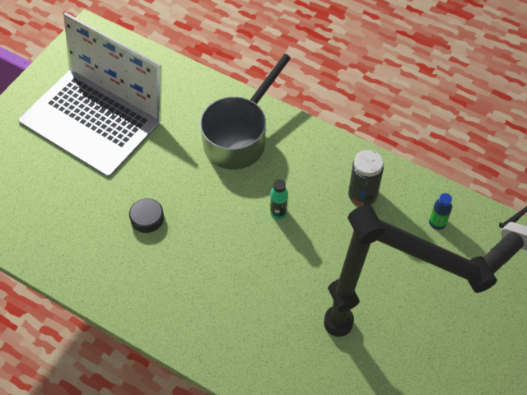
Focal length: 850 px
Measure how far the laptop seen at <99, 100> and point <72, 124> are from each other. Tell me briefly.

Estimated: 0.10 metres.

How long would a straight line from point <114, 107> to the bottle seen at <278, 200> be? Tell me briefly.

Close to 0.57 metres.

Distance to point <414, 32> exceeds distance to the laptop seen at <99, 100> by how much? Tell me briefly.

Around 1.31 metres, I think.

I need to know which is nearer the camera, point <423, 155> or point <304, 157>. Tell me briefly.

The closer one is point <304, 157>.

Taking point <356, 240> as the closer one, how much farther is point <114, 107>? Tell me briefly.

by 0.68 metres

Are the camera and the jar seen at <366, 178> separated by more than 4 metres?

no

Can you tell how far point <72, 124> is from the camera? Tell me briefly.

Depth: 2.28 metres.

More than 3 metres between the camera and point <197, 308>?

no

